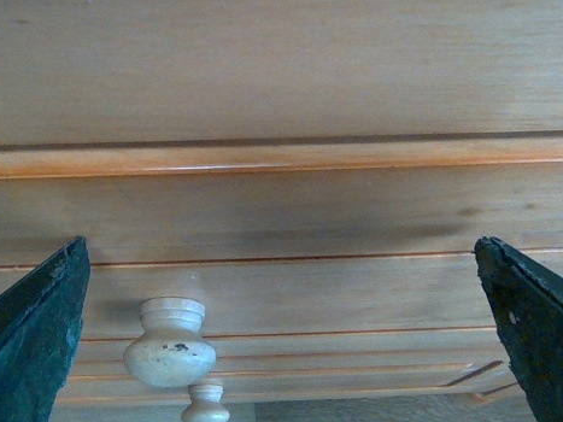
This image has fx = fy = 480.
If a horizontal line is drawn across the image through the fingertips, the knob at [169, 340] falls below it.
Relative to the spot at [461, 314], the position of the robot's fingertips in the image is higher.
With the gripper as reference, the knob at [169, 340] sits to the left.
